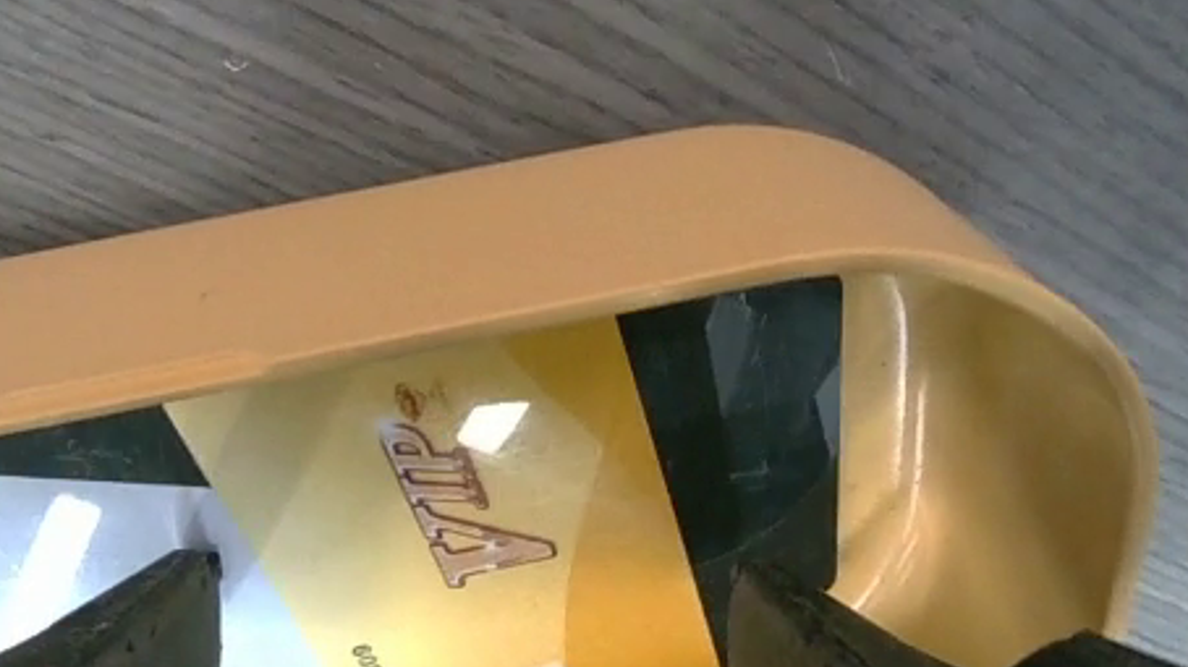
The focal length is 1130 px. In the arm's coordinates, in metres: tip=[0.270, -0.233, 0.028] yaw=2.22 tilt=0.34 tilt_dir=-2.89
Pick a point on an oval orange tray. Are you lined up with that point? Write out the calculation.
Oval orange tray: pixel (168, 312)
Spot straight below the gripper: (467, 565)
Gap right in the picture ≈ -0.030 m
Gap up in the picture ≈ 0.049 m
Picture right, in the arm's axes = (cos(yaw), sin(yaw)) = (cos(2.22), sin(2.22)) = (-0.605, 0.797)
Picture up, in the arm's axes = (-sin(yaw), cos(yaw)) = (-0.797, -0.605)
Move = gap right × picture right + gap up × picture up = -0.030 × (-0.605, 0.797) + 0.049 × (-0.797, -0.605) = (-0.021, -0.054) m
New position = tip + move = (0.270, -0.233) + (-0.021, -0.054) = (0.249, -0.287) m
Length of the move = √((-0.021)² + (-0.054)²) = 0.058 m
Lined up (within 0.02 m)? 0.058 ≥ 0.02, so no
